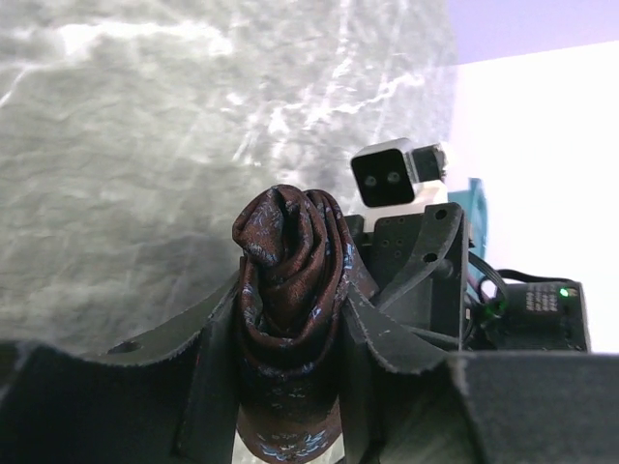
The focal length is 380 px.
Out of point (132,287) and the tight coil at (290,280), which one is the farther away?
point (132,287)
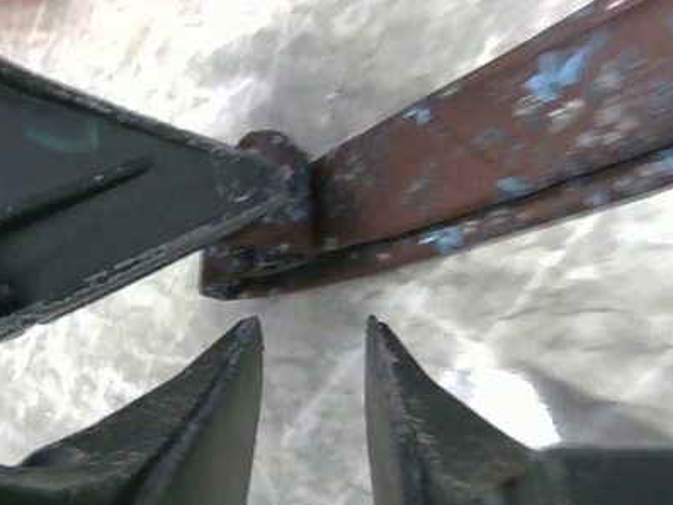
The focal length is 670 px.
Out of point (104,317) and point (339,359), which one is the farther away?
point (104,317)
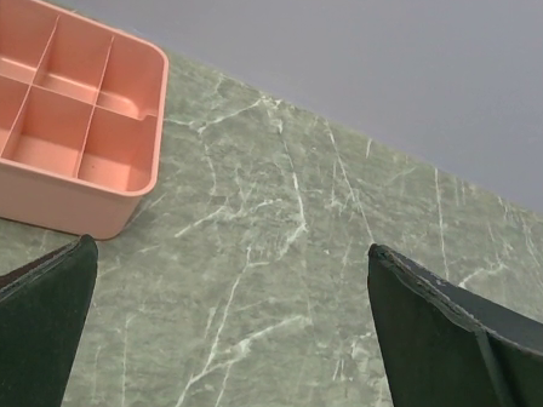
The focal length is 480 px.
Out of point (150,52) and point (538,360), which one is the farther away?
point (150,52)
